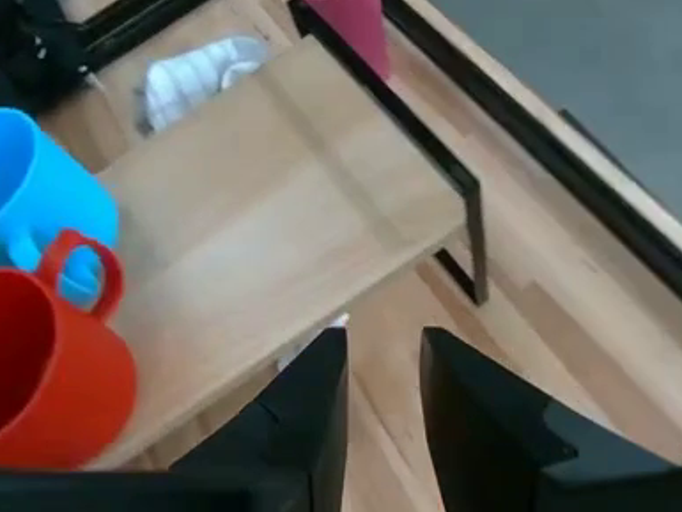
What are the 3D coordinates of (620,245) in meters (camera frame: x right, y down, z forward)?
(0.218, -0.008, 0.447)

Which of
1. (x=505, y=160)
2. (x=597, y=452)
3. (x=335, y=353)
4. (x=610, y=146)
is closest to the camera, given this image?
(x=597, y=452)

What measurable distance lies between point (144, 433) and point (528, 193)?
0.35 m

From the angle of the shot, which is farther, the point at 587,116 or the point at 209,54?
the point at 587,116

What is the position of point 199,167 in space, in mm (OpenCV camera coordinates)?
(-97, -61, 394)

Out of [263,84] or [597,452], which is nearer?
[597,452]

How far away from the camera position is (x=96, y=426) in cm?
28.9

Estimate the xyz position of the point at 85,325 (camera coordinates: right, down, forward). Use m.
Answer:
(-0.126, 0.034, 0.281)

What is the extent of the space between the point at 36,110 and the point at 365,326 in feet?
1.62

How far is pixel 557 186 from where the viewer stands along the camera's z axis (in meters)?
0.48

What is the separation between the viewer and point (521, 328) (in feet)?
1.44

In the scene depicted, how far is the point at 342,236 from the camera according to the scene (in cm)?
34.2

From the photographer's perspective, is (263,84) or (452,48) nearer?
(263,84)

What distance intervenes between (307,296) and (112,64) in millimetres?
521

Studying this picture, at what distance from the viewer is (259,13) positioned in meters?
0.68

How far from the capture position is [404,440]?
426mm

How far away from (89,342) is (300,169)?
0.547 ft

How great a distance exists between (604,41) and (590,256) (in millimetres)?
1411

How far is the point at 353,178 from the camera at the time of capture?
1.177 feet

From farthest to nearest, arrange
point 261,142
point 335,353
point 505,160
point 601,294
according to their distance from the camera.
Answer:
point 505,160 > point 601,294 > point 261,142 > point 335,353

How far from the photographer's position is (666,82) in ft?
4.91

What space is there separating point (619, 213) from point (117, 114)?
534 mm

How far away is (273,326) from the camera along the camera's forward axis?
1.073 ft
